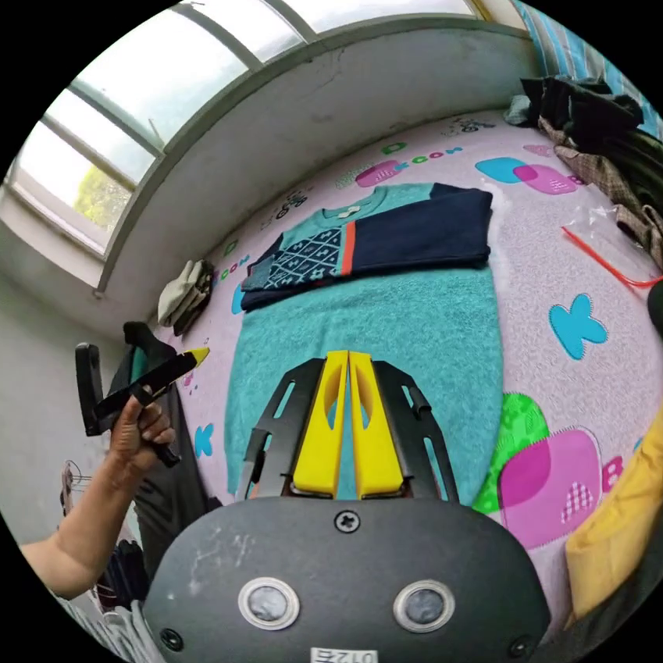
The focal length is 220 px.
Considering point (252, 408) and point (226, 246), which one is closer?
point (252, 408)

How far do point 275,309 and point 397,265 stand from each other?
292mm

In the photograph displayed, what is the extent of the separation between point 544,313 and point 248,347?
580mm

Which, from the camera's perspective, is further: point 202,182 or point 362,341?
point 202,182

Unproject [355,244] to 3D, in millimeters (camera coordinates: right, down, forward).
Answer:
(49, -184, 446)

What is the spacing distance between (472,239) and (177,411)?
0.835m

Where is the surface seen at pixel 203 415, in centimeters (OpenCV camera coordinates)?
(-36.1, 22.3, 52.8)

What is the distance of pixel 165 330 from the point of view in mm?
1038

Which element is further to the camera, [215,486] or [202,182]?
[202,182]

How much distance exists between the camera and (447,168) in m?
0.451

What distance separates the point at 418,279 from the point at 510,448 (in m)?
0.287

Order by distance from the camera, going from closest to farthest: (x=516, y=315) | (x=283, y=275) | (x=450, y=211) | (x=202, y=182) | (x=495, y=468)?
(x=495, y=468)
(x=516, y=315)
(x=450, y=211)
(x=283, y=275)
(x=202, y=182)

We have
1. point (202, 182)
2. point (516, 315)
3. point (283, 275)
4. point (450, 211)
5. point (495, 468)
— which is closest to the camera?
point (495, 468)

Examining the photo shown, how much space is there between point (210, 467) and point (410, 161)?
1.023 metres

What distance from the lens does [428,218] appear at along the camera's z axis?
1.229 ft

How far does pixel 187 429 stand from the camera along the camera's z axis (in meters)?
0.531

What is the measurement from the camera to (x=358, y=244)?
442 millimetres

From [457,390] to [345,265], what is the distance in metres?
0.305

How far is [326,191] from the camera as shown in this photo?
69.6 centimetres

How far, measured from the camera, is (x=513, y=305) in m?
0.253

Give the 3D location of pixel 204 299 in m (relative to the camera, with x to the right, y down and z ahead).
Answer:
(-0.502, -0.133, 0.795)

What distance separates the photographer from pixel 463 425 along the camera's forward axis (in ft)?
0.720

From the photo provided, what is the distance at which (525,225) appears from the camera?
285mm
